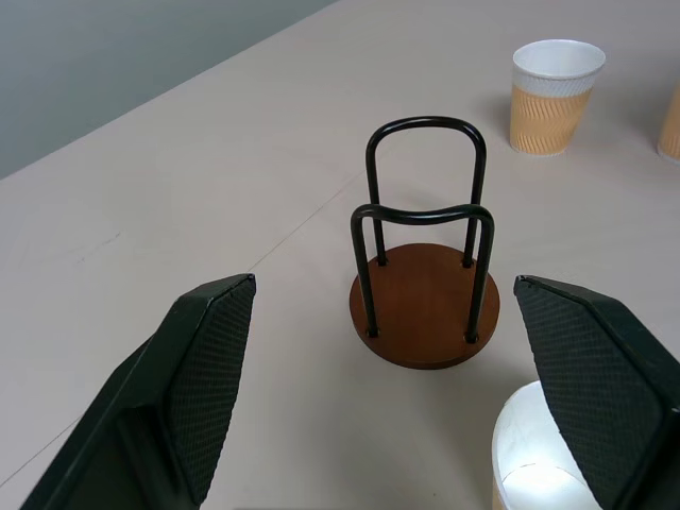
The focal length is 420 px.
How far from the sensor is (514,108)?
37.5cm

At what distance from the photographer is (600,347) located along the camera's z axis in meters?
0.071

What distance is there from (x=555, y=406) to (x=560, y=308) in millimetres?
21

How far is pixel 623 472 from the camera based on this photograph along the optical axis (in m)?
0.066

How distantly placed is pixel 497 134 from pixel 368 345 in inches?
10.73

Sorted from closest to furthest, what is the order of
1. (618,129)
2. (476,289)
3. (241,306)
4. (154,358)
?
(154,358), (241,306), (476,289), (618,129)

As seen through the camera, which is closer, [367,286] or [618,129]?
[367,286]

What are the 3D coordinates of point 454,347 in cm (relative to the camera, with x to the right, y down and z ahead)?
(7.3, 5.9, 27.1)

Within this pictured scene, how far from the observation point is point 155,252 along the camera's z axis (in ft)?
1.279

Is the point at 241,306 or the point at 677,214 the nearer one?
the point at 241,306

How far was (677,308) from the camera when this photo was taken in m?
0.266

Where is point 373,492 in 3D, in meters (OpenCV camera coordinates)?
(0.018, 0.128, 0.224)

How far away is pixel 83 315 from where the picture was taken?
354 millimetres

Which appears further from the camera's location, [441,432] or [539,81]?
[539,81]

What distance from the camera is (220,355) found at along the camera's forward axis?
0.257 ft

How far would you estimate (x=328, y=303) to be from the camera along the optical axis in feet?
1.042

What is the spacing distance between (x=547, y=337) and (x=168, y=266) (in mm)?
349

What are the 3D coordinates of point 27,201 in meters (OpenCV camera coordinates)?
(-0.377, -0.067, 0.495)

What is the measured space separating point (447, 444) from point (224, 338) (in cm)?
19.7

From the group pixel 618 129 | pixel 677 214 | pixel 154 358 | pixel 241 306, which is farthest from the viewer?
pixel 618 129

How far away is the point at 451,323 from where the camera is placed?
11.14 inches

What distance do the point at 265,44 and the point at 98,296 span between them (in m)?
0.538
